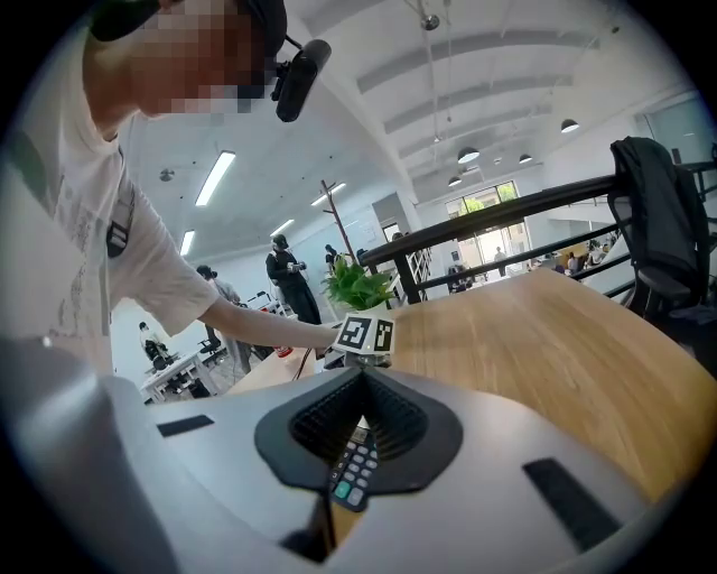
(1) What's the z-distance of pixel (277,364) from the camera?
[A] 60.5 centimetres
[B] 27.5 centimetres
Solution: A
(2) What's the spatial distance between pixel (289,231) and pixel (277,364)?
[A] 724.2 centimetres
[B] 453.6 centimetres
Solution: A
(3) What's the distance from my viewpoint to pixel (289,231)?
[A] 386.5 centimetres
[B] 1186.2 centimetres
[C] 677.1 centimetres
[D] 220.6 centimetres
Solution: C
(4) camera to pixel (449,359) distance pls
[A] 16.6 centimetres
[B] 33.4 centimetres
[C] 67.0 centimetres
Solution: B
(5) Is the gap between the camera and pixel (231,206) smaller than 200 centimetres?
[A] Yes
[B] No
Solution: B
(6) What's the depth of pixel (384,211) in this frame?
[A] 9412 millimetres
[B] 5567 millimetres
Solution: B
